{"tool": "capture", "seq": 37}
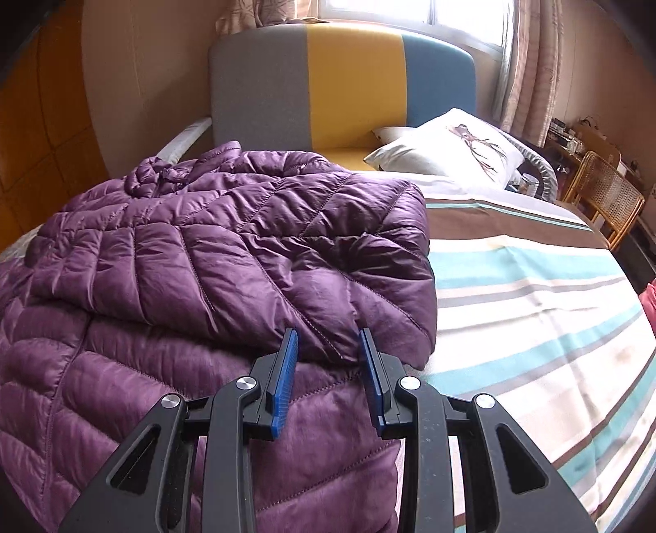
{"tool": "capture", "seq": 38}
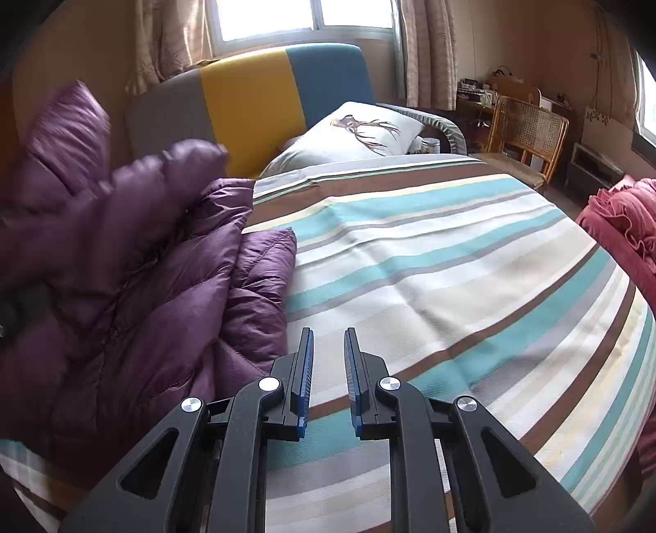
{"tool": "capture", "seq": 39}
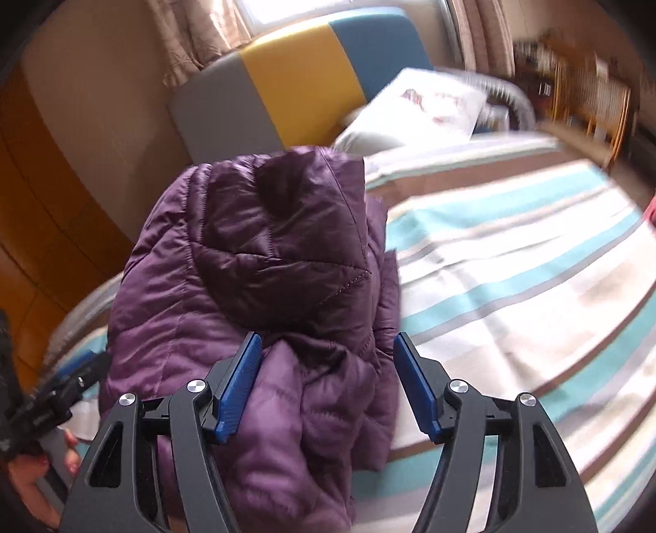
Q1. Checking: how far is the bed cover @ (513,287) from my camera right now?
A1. Approximately 16.5 cm

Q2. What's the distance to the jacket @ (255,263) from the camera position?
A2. Approximately 14.7 cm

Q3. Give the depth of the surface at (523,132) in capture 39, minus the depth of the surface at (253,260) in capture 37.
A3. 37.8 cm

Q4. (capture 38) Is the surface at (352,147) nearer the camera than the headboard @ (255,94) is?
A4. Yes

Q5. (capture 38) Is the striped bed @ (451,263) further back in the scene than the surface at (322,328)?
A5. Yes

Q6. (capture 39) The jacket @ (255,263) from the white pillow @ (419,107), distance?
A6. Approximately 63.4 cm

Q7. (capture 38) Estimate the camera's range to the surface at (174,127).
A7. Approximately 72.4 cm

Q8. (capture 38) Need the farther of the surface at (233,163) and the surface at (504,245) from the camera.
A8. The surface at (233,163)

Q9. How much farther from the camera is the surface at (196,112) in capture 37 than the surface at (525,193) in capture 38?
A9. 58.1 cm

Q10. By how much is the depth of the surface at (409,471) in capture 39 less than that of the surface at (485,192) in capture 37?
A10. 17.1 cm

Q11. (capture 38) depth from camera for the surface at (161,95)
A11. Approximately 63.8 cm

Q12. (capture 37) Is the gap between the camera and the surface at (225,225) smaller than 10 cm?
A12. No

